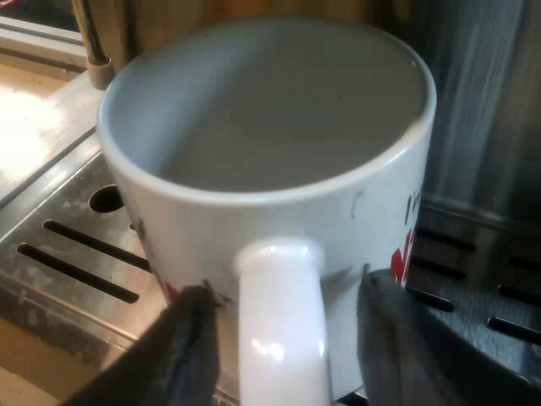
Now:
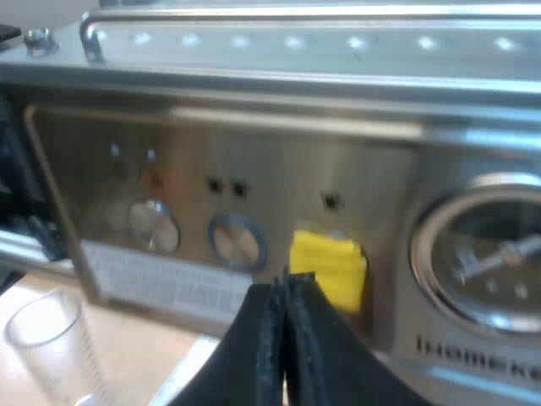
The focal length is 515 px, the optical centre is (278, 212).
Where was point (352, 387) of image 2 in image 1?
on the gripper
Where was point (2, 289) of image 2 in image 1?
out of view
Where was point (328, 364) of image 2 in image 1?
on the gripper
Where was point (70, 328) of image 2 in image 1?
out of view
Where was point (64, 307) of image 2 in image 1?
out of view
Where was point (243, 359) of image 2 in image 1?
on the gripper
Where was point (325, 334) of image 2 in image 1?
on the gripper
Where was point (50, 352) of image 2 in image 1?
out of view
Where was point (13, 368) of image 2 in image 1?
out of view
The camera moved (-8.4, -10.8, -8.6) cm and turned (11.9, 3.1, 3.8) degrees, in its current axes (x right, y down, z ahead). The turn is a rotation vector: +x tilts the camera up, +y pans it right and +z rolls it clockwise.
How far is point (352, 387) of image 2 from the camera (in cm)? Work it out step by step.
In image 1: it moves with the camera, so can't triangulate
Estimated depth ≈ 7.5 cm
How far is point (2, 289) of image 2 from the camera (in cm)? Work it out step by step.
In image 1: out of view, so can't triangulate
Estimated depth ≈ 58.0 cm
